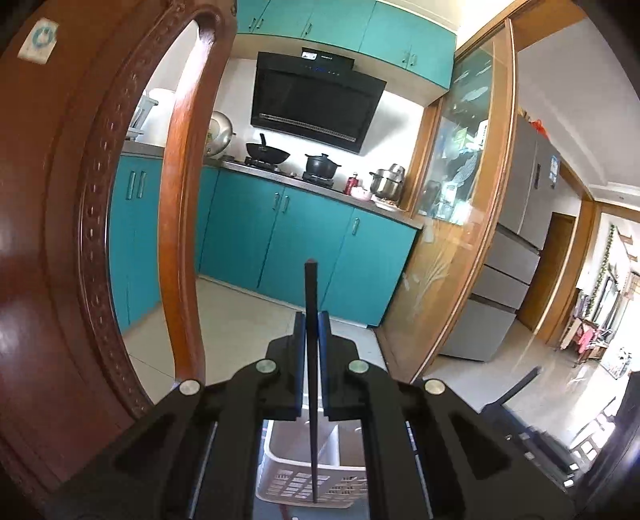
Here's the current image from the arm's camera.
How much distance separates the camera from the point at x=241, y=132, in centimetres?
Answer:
Estimated at 170.9 centimetres.
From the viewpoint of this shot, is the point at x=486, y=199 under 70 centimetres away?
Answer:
nope
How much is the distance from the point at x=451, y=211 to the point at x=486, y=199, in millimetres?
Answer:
I'd say 314 millimetres.
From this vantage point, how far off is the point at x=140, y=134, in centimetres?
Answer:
About 67.0 centimetres from the camera.
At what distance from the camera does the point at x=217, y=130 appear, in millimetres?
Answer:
Close to 1331 millimetres.
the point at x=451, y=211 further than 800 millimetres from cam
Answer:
yep
